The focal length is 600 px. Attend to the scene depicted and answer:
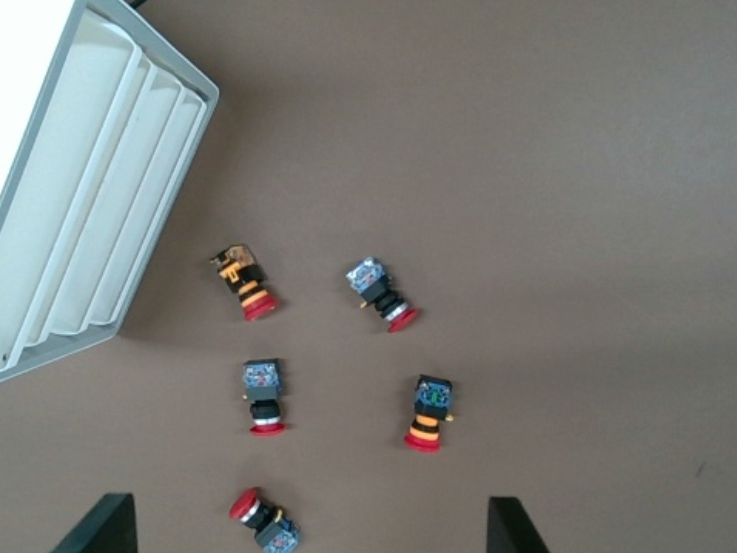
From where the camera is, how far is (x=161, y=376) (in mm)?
646

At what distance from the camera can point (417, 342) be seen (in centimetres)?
64.0

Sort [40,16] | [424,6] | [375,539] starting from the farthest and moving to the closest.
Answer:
[375,539]
[424,6]
[40,16]

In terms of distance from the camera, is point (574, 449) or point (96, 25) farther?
point (574, 449)

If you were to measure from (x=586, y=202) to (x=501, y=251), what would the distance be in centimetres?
10.0

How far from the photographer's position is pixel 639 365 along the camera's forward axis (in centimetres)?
63.8

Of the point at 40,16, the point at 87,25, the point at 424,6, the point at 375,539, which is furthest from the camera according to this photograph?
the point at 375,539

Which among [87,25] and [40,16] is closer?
[40,16]

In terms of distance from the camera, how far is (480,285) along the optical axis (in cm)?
63.5

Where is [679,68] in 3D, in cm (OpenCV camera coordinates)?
(31.1, -20.8, 61.6)

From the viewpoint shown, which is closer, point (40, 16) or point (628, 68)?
point (40, 16)

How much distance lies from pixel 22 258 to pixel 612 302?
1.795 ft

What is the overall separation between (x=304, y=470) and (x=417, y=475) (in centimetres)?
12.5

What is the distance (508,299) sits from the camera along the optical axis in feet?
2.08

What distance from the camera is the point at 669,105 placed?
0.62 m

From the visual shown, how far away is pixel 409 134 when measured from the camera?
624mm

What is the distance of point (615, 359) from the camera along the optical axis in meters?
0.64

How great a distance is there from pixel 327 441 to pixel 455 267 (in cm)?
23.5

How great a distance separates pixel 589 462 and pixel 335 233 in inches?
14.63

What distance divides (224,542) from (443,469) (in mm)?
263

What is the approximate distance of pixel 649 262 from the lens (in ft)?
2.07

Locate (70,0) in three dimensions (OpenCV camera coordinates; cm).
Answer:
(-16.8, -15.6, 33.7)

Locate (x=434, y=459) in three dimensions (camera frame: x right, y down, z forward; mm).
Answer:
(72, 202, 649)
